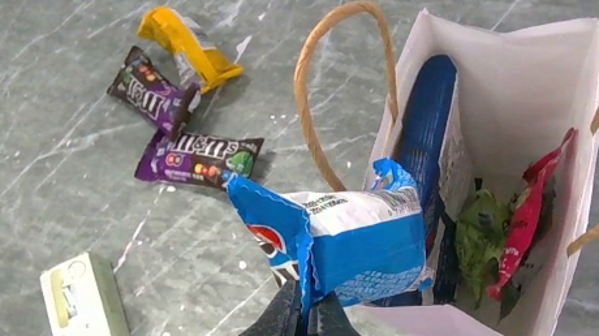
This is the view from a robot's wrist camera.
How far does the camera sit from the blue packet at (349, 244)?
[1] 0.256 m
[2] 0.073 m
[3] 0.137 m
3
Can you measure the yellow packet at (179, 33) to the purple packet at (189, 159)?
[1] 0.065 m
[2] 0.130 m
2
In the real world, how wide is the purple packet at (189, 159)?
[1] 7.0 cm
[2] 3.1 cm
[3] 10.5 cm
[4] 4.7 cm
4
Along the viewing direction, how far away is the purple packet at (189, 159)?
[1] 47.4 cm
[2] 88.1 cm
1
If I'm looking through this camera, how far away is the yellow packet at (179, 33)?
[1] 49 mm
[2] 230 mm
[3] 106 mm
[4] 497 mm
4
